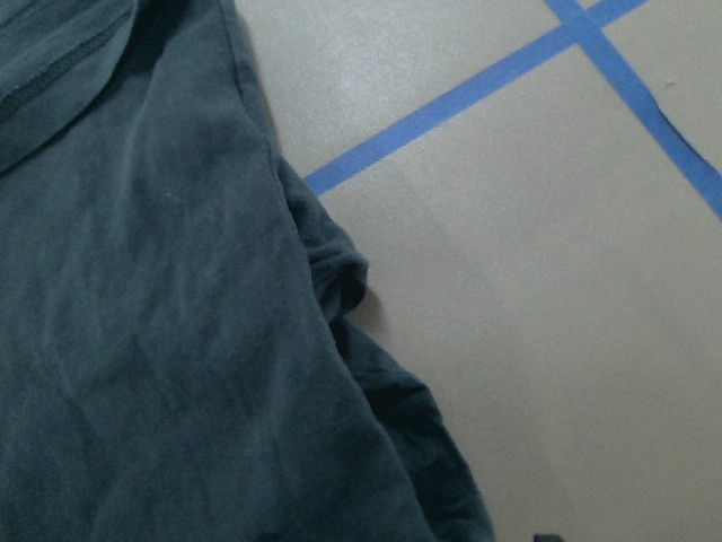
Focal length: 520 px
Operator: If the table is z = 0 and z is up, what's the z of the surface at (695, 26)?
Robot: about 0 mm
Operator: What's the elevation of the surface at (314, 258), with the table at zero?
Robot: about 16 mm
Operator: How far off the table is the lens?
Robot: about 186 mm
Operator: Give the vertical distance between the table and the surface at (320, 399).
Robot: about 17 mm
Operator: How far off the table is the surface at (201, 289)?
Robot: about 15 mm
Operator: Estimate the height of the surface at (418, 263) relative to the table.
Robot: about 0 mm
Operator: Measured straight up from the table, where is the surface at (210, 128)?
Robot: about 21 mm
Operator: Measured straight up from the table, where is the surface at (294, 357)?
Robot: about 16 mm
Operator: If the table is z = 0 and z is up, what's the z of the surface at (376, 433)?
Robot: about 16 mm
